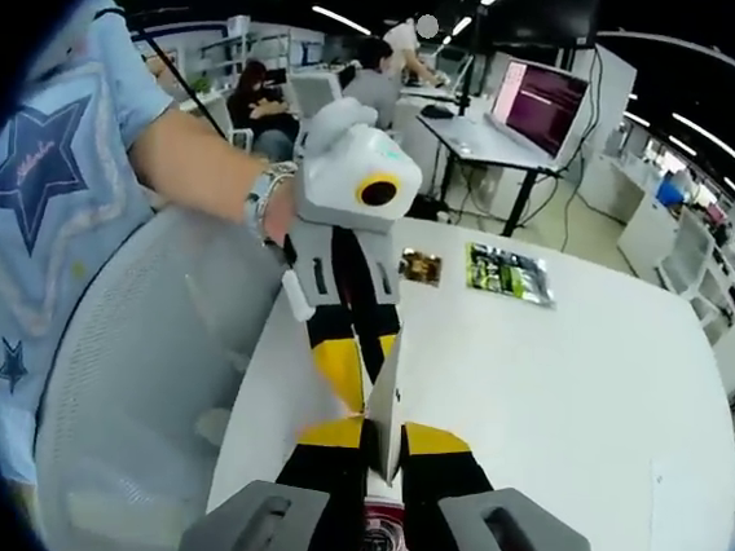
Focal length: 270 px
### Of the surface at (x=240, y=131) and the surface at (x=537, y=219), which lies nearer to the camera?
the surface at (x=240, y=131)

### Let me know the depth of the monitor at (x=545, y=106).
18.2 in

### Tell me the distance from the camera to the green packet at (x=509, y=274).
16.0 in

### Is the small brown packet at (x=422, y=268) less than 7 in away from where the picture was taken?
no

